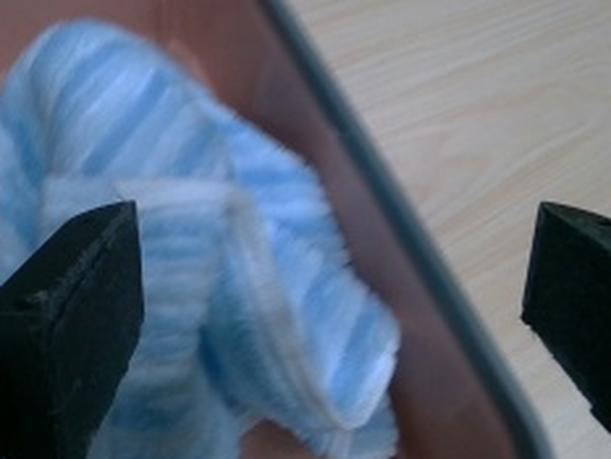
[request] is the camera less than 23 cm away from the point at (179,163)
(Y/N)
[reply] Y
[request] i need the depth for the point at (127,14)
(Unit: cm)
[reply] 25.8 cm
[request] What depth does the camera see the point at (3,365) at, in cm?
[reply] 6.6 cm
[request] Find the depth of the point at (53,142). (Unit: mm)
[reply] 152 mm
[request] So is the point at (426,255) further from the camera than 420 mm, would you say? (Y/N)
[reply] N
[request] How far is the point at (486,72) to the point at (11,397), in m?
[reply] 0.310 m
